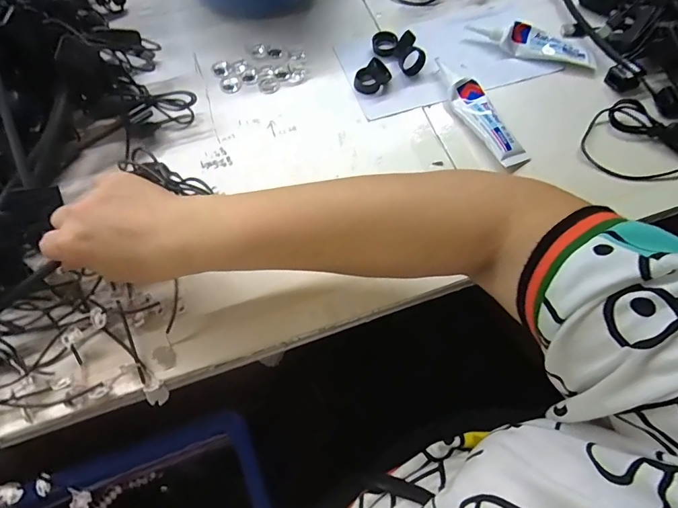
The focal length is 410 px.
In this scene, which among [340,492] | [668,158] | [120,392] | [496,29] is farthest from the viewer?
[340,492]

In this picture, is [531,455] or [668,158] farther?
[668,158]

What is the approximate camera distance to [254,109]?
434 millimetres

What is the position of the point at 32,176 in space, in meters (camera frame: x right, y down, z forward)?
(-0.249, -0.063, 0.332)

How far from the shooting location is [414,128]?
1.410 ft

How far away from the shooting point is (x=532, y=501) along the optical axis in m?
0.22

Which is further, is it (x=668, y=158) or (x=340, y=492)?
(x=340, y=492)

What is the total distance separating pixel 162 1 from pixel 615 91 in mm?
535

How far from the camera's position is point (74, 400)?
1.019 feet

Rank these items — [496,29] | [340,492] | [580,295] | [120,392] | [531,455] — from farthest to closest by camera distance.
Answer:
[340,492], [496,29], [120,392], [531,455], [580,295]

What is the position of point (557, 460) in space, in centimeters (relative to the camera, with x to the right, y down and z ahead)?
(12.3, 11.7, 23.1)

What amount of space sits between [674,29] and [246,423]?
2.286 ft

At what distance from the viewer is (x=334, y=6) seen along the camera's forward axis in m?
0.50

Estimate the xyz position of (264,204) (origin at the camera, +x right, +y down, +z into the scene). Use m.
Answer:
(-0.051, -0.034, 0.279)

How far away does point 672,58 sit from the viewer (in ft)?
1.40

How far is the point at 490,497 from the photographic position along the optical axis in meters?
0.23

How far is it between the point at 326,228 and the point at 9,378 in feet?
0.92

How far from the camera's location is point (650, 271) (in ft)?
0.64

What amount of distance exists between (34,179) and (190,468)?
2.457 feet

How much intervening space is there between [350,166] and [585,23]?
0.33 metres

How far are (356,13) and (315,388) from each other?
48.6cm

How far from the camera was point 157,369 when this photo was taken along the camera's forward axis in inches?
12.92
